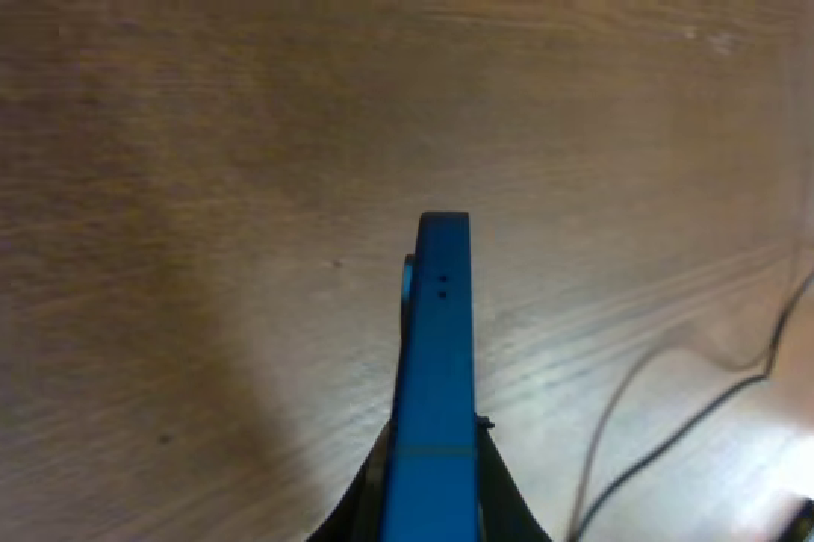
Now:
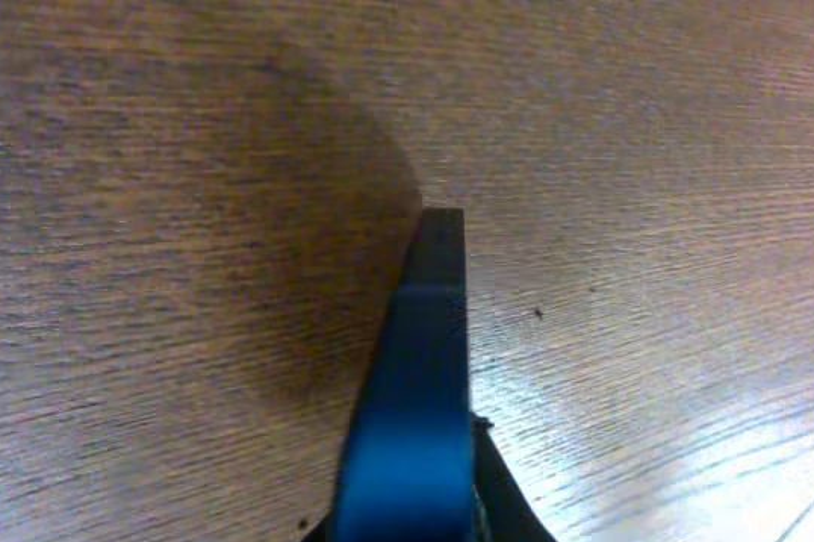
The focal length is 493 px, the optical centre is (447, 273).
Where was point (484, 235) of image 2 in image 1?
[278, 206]
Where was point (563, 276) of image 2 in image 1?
[352, 233]
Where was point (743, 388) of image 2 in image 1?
[533, 314]
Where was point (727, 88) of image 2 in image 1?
[462, 88]
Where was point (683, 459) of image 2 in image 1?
[492, 375]
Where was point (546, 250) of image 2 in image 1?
[333, 215]
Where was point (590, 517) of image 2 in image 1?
hidden
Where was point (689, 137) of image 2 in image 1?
[437, 125]
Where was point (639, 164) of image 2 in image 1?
[399, 147]
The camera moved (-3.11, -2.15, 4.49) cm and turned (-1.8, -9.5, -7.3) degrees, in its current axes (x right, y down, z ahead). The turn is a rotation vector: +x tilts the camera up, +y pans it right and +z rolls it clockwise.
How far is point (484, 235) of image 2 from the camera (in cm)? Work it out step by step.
Match in image 1: (278, 206)
Lens distortion: small
Without the rotation = (278, 206) rotated by (1.8, 9.5, 7.3) degrees = (375, 178)
Shift in x = 375 - 484 = -109 px
Pixels from centre = 375 - 447 = -72 px
Depth = (focal length · move right - pixels from centre · move ahead) / shift = (493 · (-3.11) - (-72) · 4.49) / (-109) = (-1533.23 - (-323.28)) / (-109) = -1209.95 / (-109) = 11.1 cm
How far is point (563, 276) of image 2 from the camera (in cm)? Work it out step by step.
Match in image 1: (352, 233)
Lens distortion: small
Without the rotation = (352, 233) rotated by (1.8, 9.5, 7.3) degrees = (441, 212)
Shift in x = 441 - 563 = -122 px
Pixels from centre = 441 - 447 = -6 px
Depth = (focal length · move right - pixels from centre · move ahead) / shift = (493 · (-3.11) - (-6) · 4.49) / (-122) = (-1533.23 - (-26.94)) / (-122) = -1506.29 / (-122) = 12.3 cm
